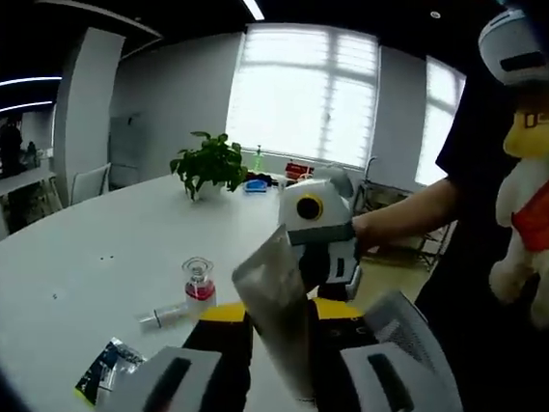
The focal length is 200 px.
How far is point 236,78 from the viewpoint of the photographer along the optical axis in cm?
220.1

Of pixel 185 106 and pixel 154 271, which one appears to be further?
pixel 185 106

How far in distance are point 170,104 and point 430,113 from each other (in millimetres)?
3509

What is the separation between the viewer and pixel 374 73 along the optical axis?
6.079 ft

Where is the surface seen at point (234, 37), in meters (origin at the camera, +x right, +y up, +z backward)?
(-0.521, 2.262, -1.989)

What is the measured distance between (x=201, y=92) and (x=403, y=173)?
277.7cm

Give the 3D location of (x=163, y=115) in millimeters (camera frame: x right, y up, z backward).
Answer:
(-1608, 1322, -2429)

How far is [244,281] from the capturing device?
79 millimetres

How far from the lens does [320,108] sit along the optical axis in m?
2.149

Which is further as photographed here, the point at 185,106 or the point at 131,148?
the point at 131,148

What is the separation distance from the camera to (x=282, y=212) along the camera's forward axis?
0.210m

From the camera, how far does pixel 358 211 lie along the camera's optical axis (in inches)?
88.53

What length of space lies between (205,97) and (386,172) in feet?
8.074

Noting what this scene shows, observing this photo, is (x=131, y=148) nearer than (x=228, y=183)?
No

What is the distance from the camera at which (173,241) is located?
58.9 centimetres

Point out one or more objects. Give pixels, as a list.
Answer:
- glossy white table (66, 276)

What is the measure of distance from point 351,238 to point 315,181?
7.1 centimetres

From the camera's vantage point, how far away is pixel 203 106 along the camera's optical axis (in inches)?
91.72
